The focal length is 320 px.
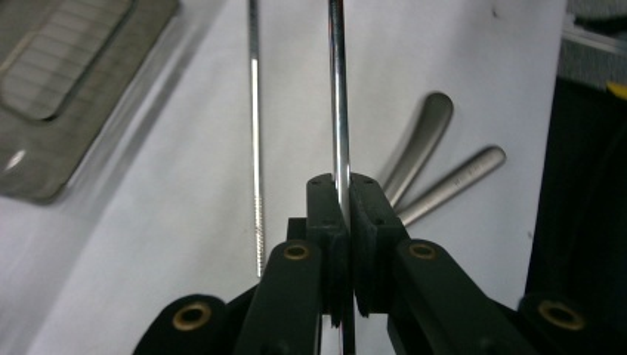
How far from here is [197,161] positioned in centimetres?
17.6

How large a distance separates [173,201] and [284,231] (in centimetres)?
6.1

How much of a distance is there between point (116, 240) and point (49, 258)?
32 mm

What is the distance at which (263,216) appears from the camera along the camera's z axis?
167mm

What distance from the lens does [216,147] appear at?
17.9 centimetres

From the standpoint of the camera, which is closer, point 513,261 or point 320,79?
point 513,261

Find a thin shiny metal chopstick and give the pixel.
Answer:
[337, 104]

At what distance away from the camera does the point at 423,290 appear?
5.9 cm

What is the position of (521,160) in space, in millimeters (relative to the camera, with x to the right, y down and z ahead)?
(120, -9, 182)

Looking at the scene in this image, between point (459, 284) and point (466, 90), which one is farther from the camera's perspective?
point (466, 90)

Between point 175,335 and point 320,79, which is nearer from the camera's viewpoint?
point 175,335

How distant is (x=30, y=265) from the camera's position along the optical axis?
15.6 cm

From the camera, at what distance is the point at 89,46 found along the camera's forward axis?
0.15 m

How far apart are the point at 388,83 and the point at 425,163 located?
55 mm

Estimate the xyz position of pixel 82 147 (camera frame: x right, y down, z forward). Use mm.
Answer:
(-121, -16, 168)

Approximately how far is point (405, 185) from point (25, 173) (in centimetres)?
18.1

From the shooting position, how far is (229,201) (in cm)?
16.9

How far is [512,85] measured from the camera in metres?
0.20
